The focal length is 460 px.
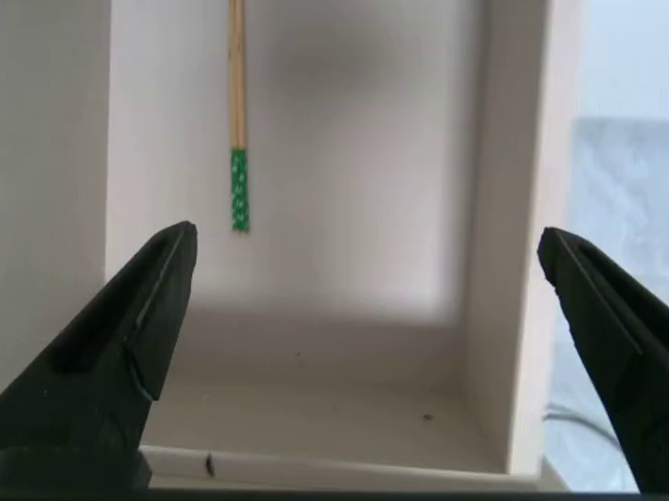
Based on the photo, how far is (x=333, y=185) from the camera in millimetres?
394

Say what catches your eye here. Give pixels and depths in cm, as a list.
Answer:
- chopstick [236,96]: 39.1 cm
- drawer [516,209]: 27.2 cm

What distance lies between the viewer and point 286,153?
0.394 m

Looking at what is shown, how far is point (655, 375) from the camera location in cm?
7.8

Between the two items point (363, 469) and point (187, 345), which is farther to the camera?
point (187, 345)

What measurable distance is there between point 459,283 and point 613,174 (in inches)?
19.51

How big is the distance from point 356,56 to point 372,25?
0.092 feet

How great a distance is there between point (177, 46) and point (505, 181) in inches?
11.64

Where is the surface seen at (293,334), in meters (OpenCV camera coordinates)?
(-0.036, 0.075, 0.406)

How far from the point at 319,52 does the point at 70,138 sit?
0.694 feet

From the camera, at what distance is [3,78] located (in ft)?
0.939

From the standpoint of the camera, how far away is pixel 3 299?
29.1 cm

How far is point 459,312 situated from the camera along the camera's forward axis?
0.393 m

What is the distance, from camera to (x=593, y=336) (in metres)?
0.098

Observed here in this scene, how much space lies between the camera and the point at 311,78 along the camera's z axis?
386 millimetres

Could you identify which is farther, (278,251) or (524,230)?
(278,251)

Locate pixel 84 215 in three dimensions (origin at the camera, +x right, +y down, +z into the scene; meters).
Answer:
(-0.206, -0.029, 0.375)
